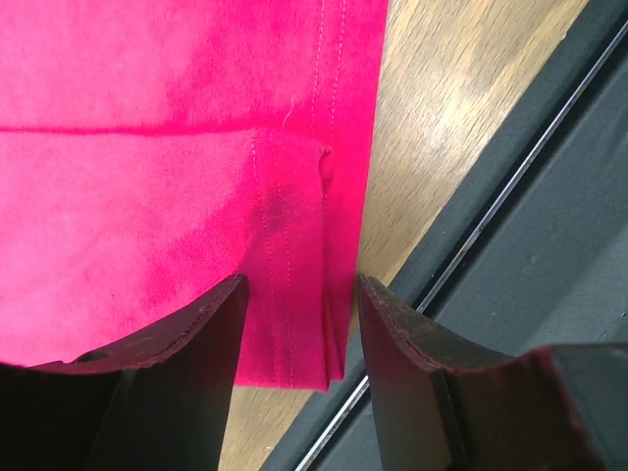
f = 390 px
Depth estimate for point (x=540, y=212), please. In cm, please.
Looks like 14.5 cm.

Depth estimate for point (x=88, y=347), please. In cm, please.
Looks like 16.1 cm.

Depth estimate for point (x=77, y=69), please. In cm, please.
Looks like 13.8 cm.

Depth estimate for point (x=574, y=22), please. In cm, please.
Looks like 12.9 cm.

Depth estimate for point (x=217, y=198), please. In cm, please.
Looks like 13.9 cm.

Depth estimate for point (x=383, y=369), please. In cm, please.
Looks like 9.8 cm.

